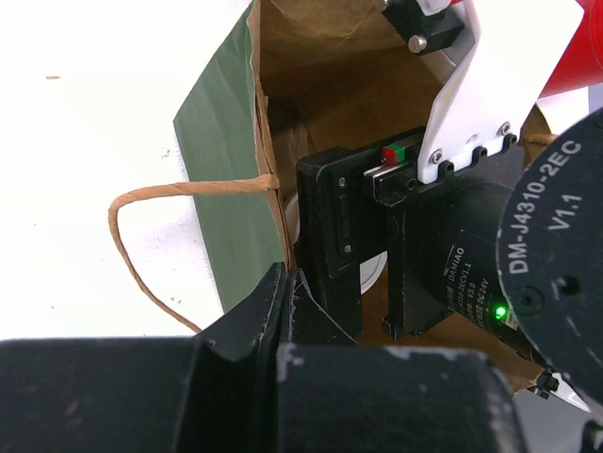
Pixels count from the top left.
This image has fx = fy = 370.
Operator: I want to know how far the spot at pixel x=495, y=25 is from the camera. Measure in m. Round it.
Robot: about 0.11 m
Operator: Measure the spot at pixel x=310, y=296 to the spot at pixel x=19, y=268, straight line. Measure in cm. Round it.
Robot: about 34 cm
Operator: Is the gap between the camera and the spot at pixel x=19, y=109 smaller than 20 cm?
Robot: no
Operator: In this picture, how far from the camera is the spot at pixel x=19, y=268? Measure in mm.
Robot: about 333 mm
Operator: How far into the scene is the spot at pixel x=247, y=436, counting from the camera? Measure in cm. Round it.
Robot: about 6 cm
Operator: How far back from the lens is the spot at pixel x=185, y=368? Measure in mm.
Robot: about 34 mm
